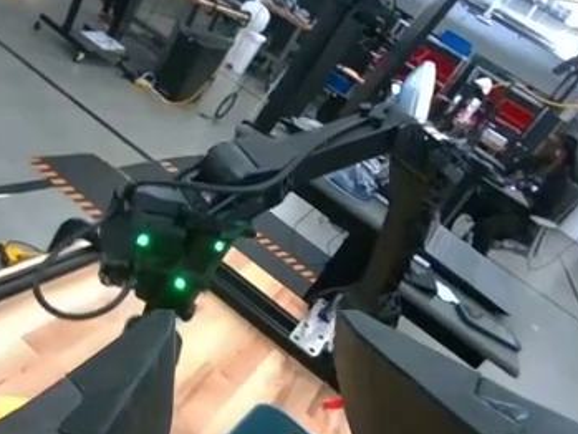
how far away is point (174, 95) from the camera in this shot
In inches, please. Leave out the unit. 185.9
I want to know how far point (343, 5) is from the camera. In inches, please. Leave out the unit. 48.3
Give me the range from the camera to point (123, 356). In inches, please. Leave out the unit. 3.1
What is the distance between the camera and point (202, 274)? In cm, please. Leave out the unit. 54.4
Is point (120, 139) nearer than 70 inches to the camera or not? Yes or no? no
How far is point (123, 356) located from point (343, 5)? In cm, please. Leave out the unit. 125.5
